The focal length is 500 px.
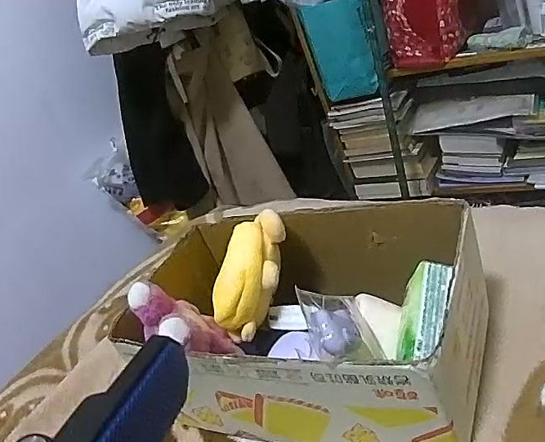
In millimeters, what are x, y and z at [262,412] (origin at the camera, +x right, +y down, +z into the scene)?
(-11, 128, 323)

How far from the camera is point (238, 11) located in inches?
47.91

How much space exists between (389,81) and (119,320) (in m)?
0.885

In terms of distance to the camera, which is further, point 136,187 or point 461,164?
point 136,187

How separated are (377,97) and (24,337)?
114.7cm

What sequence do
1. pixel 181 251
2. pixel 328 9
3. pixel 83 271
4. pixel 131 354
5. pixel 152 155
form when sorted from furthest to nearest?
1. pixel 83 271
2. pixel 152 155
3. pixel 328 9
4. pixel 181 251
5. pixel 131 354

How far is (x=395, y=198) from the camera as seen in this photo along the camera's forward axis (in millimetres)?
1261

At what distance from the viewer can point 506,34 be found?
0.924 meters

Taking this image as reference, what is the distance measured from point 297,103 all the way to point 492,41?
21.92 inches

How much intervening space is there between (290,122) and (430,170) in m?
0.403

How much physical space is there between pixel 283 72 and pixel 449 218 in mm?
1068

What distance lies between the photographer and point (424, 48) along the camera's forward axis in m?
1.019

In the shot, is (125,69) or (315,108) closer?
(125,69)

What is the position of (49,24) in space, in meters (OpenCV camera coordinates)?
(-0.667, -0.531, 1.267)

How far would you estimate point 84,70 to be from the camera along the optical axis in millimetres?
1354

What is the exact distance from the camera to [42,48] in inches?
49.81

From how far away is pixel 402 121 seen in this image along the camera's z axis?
3.766ft

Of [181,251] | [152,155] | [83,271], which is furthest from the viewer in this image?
[83,271]

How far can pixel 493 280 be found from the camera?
0.408 meters

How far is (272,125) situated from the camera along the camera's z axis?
4.407 feet

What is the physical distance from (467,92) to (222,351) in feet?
3.122

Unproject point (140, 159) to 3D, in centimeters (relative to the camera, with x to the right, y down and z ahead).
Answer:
(-35.1, -15.4, 128.5)

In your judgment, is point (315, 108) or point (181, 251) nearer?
point (181, 251)
